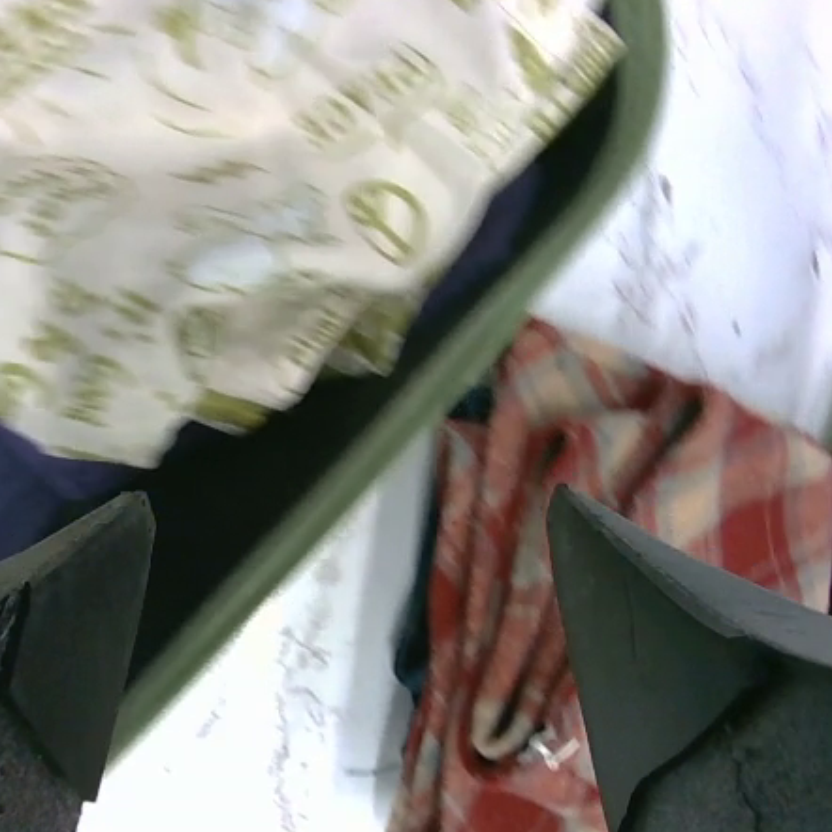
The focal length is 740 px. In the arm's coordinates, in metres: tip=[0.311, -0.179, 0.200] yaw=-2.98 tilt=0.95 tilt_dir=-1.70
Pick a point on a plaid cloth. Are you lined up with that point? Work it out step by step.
Plaid cloth: at (729, 486)
Where the gripper would land if lowered vertically: (217, 475)
Gap right in the image ~ 0.245 m
Gap up in the image ~ -0.010 m
Image right, in the arm's axes = (cos(yaw), sin(yaw)) = (cos(-2.98), sin(-2.98)) = (-0.987, -0.161)
Image up, in the arm's axes = (-sin(yaw), cos(yaw)) = (0.161, -0.987)
Move = gap right * image right + gap up * image up = 0.245 * (-0.987, -0.161) + (-0.010) * (0.161, -0.987) = (-0.243, -0.030) m
New position = tip + move = (0.311, -0.179) + (-0.243, -0.030) = (0.068, -0.209) m
Length of the move = sqrt((-0.243)**2 + (-0.030)**2) = 0.245 m
Lined up (within 0.02 m)? 0.245 >= 0.02, so no
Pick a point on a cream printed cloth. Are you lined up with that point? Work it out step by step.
Cream printed cloth: at (123, 191)
Where the gripper would land if lowered vertically: (217, 475)
Gap right in the image ~ -0.036 m
Gap up in the image ~ 0.089 m
Image right, in the arm's axes = (cos(yaw), sin(yaw)) = (cos(-2.98), sin(-2.98)) = (-0.987, -0.161)
Image up, in the arm's axes = (-sin(yaw), cos(yaw)) = (0.161, -0.987)
Move = gap right * image right + gap up * image up = -0.036 * (-0.987, -0.161) + 0.089 * (0.161, -0.987) = (0.050, -0.082) m
New position = tip + move = (0.311, -0.179) + (0.050, -0.082) = (0.361, -0.261) m
Length of the move = sqrt(0.050**2 + (-0.082)**2) = 0.096 m
Lined up (within 0.02 m)? 0.096 >= 0.02, so no
